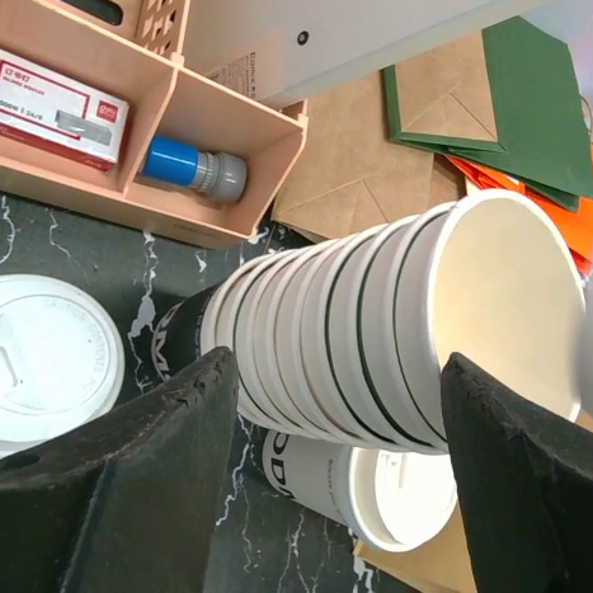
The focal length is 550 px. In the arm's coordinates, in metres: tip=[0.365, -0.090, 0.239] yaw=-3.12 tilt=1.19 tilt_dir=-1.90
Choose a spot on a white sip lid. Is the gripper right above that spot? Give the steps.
White sip lid: at (17, 348)
Spot straight below the gripper: (121, 374)
Error right in the picture ~ -0.047 m
Error up in the picture ~ 0.011 m
Picture right, in the arm's axes = (cos(yaw), sin(yaw)) = (cos(-3.12), sin(-3.12)) = (-1.000, -0.022)
Picture up, in the arm's axes = (-sin(yaw), cos(yaw)) = (0.022, -1.000)
Move = error right * picture right + error up * picture up = -0.047 * (-1.000, -0.022) + 0.011 * (0.022, -1.000) = (0.047, -0.010) m
Target = tip + move = (0.365, -0.090) + (0.047, -0.010) = (0.412, -0.100) m
Distance to move = sqrt(0.047**2 + (-0.010)**2) = 0.048 m
Lined up (within 0.02 m)? 0.048 >= 0.02, so no
